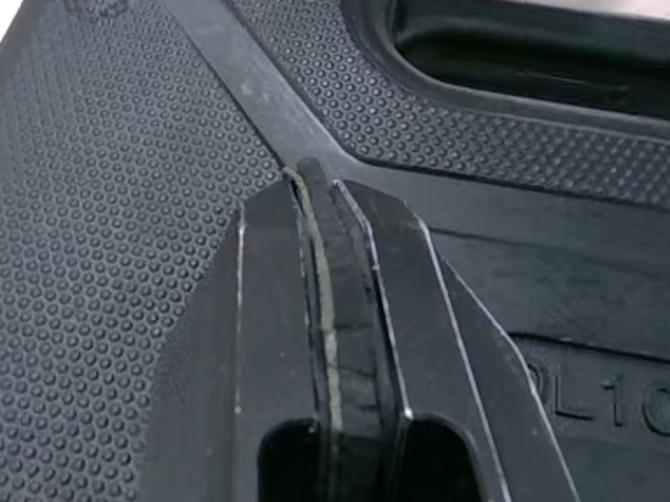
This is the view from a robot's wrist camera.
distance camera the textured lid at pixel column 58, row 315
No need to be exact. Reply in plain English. Looks like 108 mm.
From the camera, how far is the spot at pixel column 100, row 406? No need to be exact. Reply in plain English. Looks like 102 mm.
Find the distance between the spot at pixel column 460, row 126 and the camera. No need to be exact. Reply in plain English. Roughly 119 mm.
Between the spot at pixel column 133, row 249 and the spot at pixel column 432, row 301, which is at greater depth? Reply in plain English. The spot at pixel column 133, row 249 is the farther one.
